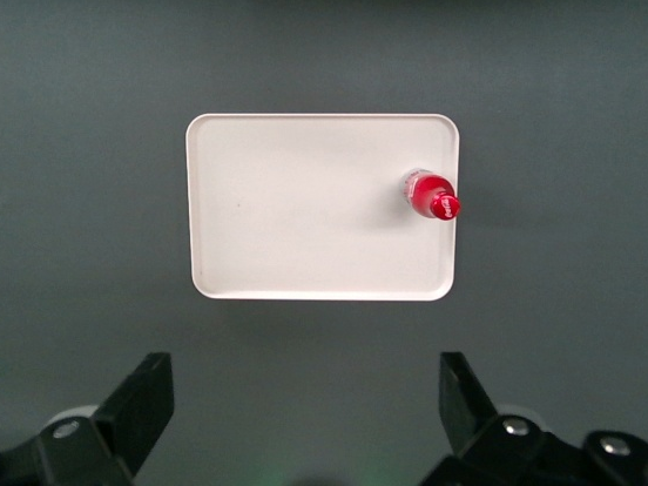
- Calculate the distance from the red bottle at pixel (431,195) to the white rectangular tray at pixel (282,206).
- around 0.242 m
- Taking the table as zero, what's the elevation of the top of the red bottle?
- around 0.179 m
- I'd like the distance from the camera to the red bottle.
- around 0.490 m
